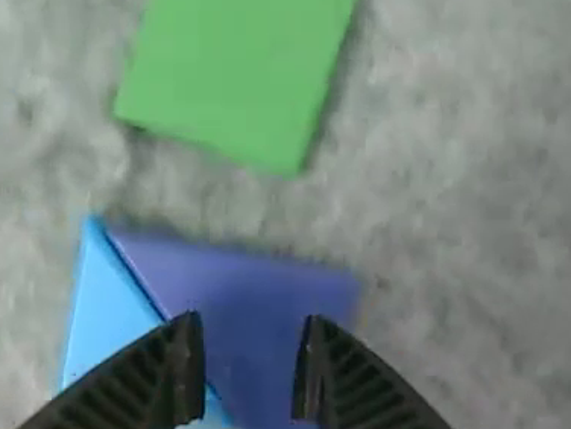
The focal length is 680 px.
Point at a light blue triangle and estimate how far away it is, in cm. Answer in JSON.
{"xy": [113, 312], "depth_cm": 13.0}
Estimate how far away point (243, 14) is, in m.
0.13
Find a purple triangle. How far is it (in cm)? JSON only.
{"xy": [254, 301], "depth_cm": 13.2}
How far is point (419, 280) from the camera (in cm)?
14.4
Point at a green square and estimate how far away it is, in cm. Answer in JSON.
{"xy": [240, 35], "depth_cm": 13.1}
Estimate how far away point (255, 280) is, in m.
0.13
